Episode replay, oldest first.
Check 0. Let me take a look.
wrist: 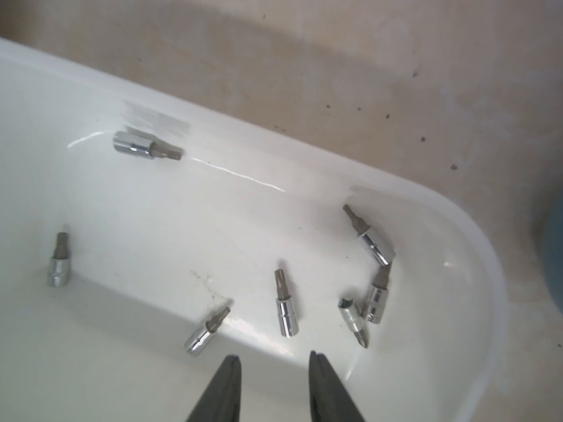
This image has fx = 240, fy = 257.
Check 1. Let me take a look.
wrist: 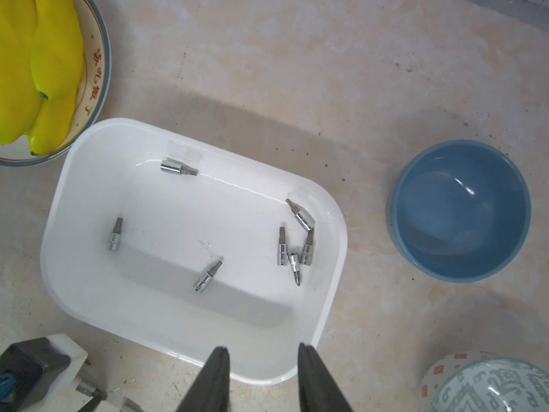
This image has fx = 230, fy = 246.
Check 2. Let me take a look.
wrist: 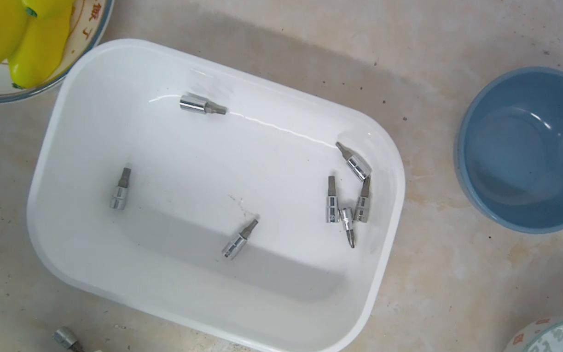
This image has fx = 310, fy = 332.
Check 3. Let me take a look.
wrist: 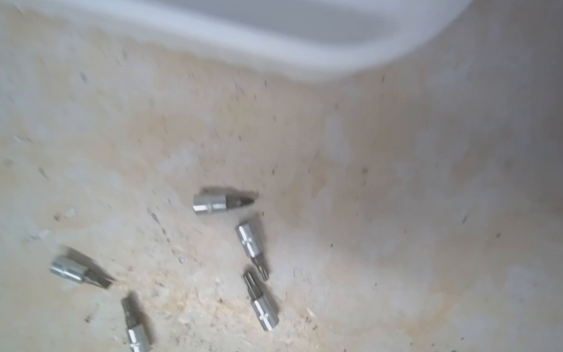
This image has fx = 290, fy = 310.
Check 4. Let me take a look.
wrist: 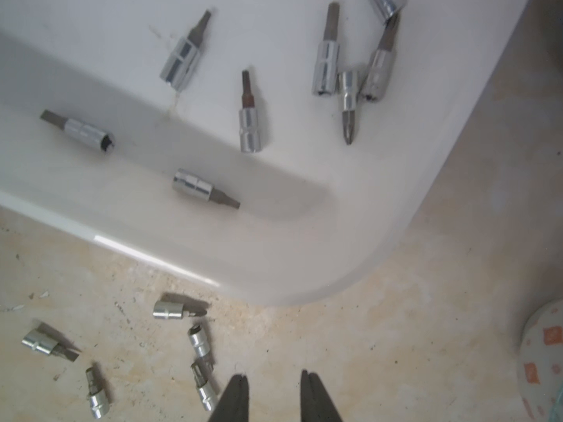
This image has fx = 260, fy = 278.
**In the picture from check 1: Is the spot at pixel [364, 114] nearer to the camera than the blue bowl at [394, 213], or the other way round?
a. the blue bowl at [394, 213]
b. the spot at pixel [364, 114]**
a.

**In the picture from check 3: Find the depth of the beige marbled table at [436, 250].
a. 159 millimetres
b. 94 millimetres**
a.

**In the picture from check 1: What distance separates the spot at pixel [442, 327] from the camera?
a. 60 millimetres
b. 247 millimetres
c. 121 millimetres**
b.

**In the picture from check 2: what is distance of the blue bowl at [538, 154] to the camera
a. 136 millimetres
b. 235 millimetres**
b.

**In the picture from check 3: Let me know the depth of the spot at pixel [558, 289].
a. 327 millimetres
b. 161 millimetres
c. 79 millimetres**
b.

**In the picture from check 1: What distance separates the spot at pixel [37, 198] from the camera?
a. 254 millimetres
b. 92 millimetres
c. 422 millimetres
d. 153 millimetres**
a.

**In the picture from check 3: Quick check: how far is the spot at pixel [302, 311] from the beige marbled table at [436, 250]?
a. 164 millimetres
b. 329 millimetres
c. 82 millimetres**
c.

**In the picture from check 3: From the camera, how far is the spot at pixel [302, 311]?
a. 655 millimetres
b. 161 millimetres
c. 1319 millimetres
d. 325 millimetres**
b.

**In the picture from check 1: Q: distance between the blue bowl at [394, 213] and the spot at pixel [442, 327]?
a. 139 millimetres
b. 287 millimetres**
a.

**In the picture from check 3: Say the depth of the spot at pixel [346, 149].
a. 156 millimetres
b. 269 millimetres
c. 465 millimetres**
a.

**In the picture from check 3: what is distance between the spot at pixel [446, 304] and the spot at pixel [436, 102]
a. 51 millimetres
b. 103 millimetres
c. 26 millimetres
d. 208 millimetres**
b.

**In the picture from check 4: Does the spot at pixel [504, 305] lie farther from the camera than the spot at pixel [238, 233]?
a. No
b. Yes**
b.

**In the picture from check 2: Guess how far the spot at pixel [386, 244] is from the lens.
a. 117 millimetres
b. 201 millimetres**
b.

